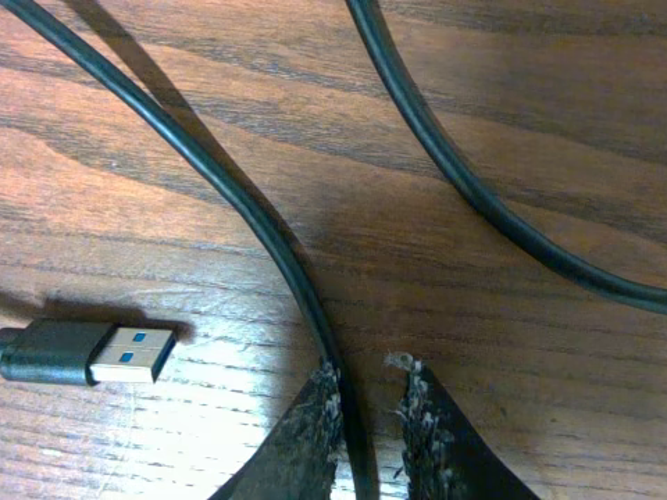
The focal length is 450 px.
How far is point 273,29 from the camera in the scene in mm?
96

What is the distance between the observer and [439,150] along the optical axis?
0.091m

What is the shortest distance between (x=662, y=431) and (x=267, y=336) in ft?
0.283

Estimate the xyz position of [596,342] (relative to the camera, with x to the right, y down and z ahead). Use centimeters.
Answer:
(5.5, 1.9, 9.1)

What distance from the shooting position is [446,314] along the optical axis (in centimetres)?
9.5

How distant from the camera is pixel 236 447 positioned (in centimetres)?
10.2

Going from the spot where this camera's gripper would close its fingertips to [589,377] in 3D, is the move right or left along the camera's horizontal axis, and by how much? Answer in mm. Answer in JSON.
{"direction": "right", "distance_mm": 48}

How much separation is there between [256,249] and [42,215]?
1.95 inches

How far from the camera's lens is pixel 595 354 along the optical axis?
0.091 metres

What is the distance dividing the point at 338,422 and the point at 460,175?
0.187ft

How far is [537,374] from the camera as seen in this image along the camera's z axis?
93 millimetres

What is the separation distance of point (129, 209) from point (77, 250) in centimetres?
1.6

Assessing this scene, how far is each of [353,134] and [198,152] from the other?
0.033 metres

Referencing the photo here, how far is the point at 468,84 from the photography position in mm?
91

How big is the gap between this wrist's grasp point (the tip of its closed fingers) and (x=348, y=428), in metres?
0.006

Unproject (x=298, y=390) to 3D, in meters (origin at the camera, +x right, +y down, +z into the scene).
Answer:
(-0.008, 0.031, 0.099)

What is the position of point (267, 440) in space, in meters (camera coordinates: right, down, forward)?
(-0.010, 0.030, 0.072)

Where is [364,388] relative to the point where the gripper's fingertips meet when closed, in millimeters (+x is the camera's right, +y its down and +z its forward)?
(1, -4, 3)

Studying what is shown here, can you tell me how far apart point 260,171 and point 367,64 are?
32 mm

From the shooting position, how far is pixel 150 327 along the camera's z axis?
0.338ft

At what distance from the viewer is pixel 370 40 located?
0.092 metres
